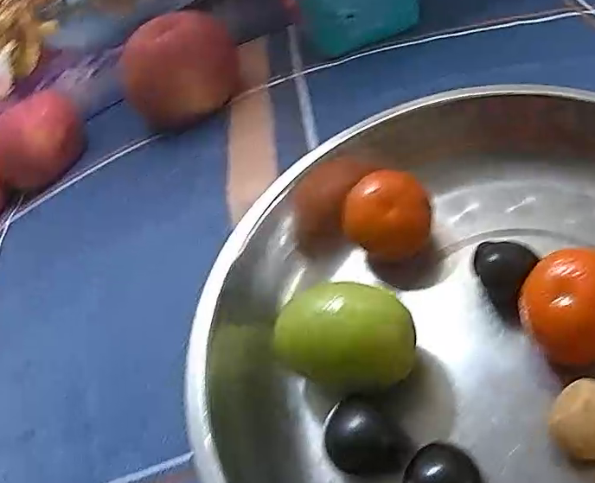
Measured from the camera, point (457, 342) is 186 millimeters away.
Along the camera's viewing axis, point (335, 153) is 225 millimeters out.
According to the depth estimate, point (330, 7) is 307 millimeters from the camera.
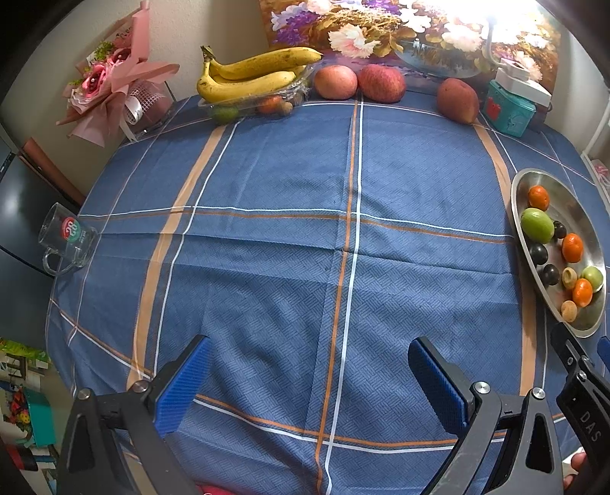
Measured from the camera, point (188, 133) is 347 millimeters away.
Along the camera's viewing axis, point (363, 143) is 263 millimeters out.
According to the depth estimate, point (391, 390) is 165 millimeters from the camera.
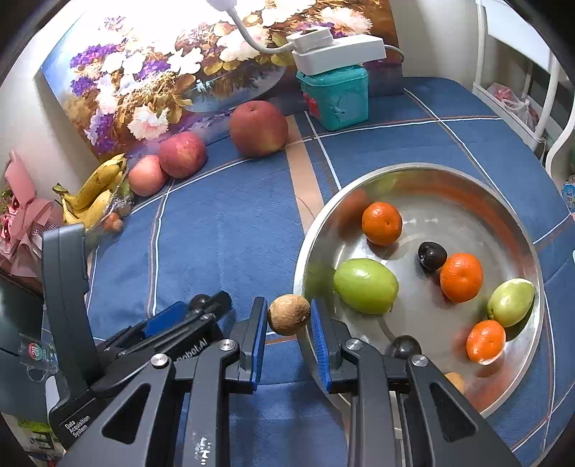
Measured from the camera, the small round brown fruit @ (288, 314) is 117 millimeters away.
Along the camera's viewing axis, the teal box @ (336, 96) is 217 millimeters out.
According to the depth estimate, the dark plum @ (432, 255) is 148 millimeters from the camera.
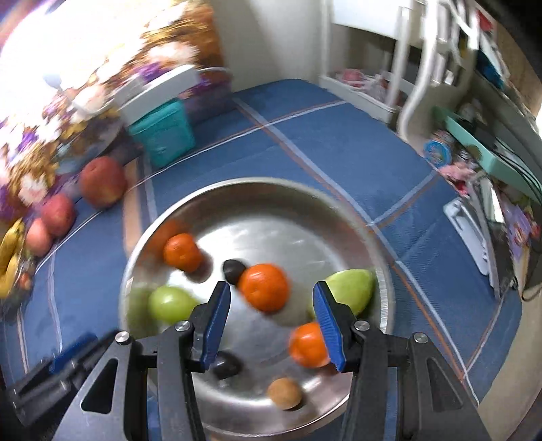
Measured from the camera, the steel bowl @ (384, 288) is 139 millimeters away.
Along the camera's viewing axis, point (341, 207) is 177 millimeters out.
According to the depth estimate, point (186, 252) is 173 millimeters from the camera.
